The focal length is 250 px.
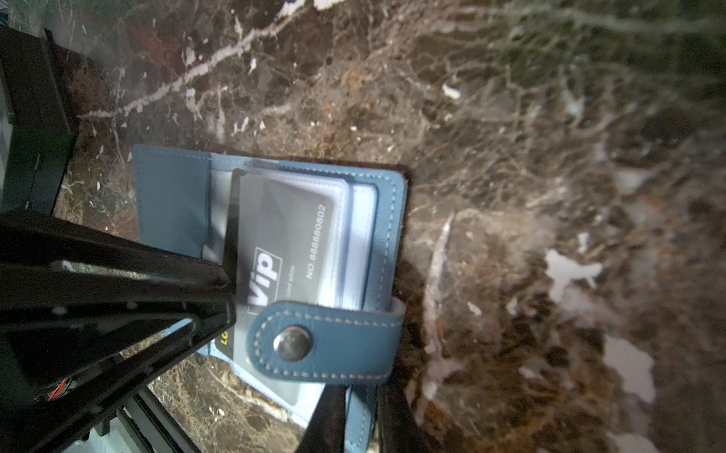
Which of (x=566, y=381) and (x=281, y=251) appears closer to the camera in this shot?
(x=566, y=381)

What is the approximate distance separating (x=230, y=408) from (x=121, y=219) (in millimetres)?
168

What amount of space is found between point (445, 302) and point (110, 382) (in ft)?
0.38

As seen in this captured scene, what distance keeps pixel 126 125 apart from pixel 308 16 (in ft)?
0.58

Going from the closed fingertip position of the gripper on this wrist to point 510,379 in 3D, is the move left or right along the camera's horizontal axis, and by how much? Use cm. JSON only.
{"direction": "right", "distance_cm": 4.6}

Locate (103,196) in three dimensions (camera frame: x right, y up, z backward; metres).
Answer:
(-0.223, 0.032, -0.220)

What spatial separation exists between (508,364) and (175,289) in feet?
0.37

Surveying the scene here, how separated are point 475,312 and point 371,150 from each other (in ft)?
0.20

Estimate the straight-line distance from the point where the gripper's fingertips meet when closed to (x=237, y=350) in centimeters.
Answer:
6.5

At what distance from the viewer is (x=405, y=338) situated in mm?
91

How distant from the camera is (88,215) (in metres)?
0.24

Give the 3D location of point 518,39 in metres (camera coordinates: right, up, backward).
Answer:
(0.043, 0.050, -0.069)

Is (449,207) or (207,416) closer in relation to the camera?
(449,207)

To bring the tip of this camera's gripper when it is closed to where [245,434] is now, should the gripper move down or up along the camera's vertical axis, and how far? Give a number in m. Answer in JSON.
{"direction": "down", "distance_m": 0.055}

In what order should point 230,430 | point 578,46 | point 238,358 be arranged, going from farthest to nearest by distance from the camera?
point 230,430, point 238,358, point 578,46

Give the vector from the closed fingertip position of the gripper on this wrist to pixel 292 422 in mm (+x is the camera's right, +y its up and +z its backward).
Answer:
(-32, -35, -29)

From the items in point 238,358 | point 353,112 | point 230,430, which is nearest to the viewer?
point 353,112

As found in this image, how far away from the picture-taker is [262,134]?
0.391ft

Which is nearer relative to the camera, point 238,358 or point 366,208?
point 366,208

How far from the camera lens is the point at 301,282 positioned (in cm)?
9.8

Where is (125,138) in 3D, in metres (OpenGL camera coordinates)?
(-0.176, 0.068, -0.190)

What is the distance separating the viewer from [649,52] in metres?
0.06

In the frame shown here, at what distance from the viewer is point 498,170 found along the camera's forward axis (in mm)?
73

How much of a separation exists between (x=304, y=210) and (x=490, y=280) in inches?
2.60

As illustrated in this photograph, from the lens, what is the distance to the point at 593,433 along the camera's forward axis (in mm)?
67

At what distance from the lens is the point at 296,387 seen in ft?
0.35

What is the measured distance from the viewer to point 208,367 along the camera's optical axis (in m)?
0.16
